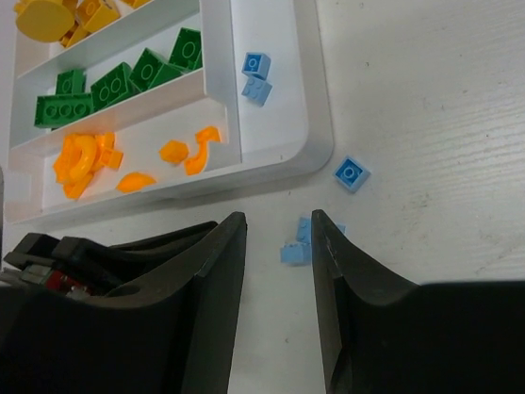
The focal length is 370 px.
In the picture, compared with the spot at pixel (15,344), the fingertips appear higher.
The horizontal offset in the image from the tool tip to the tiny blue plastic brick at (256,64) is 19 mm to the left.
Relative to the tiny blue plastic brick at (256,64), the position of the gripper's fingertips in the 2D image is lower.
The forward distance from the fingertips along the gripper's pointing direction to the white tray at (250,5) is 210 mm.
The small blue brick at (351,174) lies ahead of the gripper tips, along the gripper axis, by 67 mm.
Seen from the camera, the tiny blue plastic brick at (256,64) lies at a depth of 271 mm.
